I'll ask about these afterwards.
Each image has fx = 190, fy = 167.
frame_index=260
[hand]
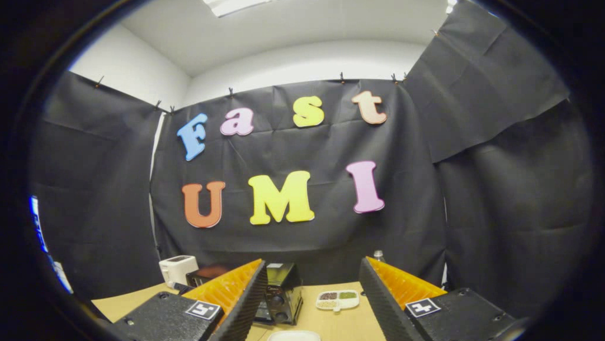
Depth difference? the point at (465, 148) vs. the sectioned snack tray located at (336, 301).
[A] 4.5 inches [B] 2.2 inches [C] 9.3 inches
A
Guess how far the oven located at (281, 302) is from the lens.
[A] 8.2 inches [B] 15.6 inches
B
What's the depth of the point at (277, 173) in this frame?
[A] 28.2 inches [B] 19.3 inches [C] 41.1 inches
C
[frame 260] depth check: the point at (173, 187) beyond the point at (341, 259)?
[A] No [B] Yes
B
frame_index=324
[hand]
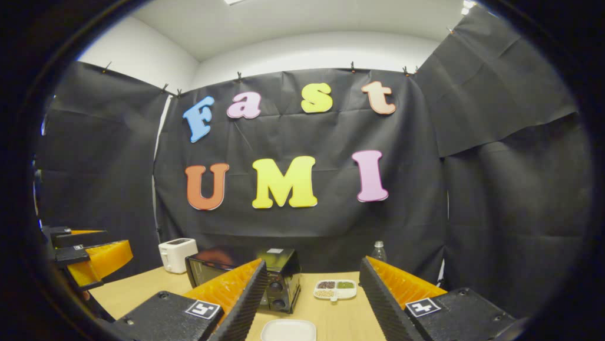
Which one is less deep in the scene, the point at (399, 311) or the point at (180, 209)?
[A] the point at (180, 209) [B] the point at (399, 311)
B
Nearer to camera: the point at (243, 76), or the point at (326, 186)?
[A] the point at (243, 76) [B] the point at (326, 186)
B
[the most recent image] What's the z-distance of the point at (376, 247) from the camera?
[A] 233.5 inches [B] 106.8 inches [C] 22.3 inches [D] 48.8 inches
C
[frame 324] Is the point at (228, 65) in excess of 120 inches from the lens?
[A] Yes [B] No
B
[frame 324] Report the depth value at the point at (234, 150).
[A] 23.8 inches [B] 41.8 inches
B
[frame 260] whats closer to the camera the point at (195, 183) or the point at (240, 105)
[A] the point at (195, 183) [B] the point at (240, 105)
A
